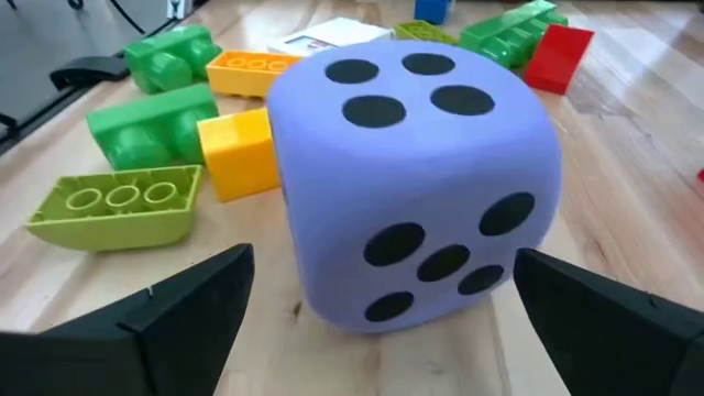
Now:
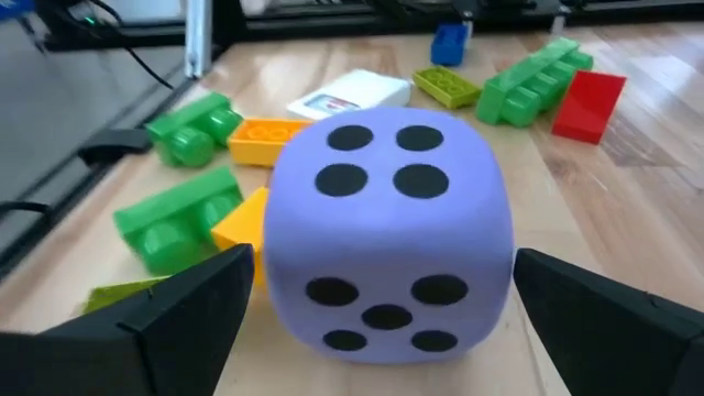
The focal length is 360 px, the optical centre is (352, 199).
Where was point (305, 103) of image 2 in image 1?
[286, 42]
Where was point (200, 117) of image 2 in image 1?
[179, 44]
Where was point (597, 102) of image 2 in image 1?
[566, 55]
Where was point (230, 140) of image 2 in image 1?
[208, 66]
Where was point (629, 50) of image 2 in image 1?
[604, 21]
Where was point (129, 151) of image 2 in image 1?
[105, 78]
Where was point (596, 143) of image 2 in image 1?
[562, 94]
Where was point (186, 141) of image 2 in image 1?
[163, 65]
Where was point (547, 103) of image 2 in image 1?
[519, 58]
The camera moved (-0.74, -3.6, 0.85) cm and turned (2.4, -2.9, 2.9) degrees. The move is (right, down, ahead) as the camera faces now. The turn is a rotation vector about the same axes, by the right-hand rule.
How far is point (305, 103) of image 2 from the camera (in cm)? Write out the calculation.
Match in image 1: (286, 42)
Lens distortion: small
Without the rotation = (286, 42) rotated by (-2.4, 2.9, -2.9) degrees = (298, 64)
Parallax in y = 64 - 103 = -39 px
Pixels from centre = 64 - 199 = -135 px
Depth = (focal length × move down - pixels from centre × move ahead) / parallax = (360 × (-3.6) - (-135) × 0.85) / (-39) = (-1296 - (-114.75)) / (-39) = -1181.25 / (-39) = 30.3 cm
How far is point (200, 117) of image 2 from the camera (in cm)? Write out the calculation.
Match in image 1: (179, 44)
Lens distortion: small
Without the rotation = (179, 44) rotated by (-2.4, 2.9, -2.9) degrees = (197, 73)
Parallax in y = 73 - 117 = -44 px
Pixels from centre = 73 - 199 = -126 px
Depth = (focal length × move down - pixels from centre × move ahead) / parallax = (360 × (-3.6) - (-126) × 0.85) / (-44) = (-1296 - (-107.1)) / (-44) = -1188.9 / (-44) = 27.0 cm
